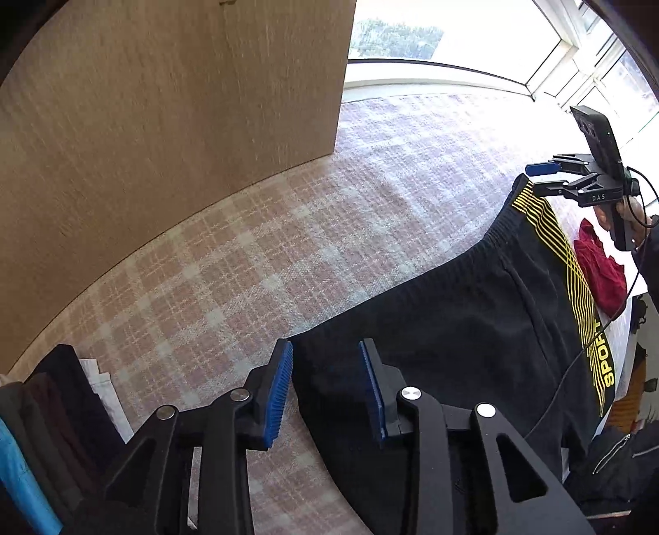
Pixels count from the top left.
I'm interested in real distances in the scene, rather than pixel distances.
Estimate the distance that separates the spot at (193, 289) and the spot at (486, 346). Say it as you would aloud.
Nineteen centimetres
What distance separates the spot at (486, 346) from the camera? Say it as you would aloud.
Fourteen centimetres
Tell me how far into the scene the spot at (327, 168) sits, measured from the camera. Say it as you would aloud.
Seventeen centimetres
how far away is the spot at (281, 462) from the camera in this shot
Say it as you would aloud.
Eleven centimetres
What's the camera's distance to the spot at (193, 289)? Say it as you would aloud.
Thirteen centimetres
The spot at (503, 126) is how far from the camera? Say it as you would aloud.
Twenty-five centimetres
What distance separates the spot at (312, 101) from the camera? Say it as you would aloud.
Thirteen centimetres
